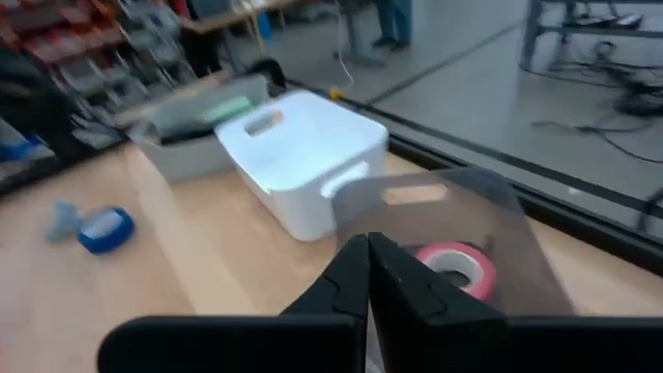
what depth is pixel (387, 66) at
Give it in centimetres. 288 centimetres
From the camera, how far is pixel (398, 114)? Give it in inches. 88 inches
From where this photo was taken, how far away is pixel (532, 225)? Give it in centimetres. 32 centimetres
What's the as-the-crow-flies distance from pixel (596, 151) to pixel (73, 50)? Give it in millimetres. 2704 millimetres
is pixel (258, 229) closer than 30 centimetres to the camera no
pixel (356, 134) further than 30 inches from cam no
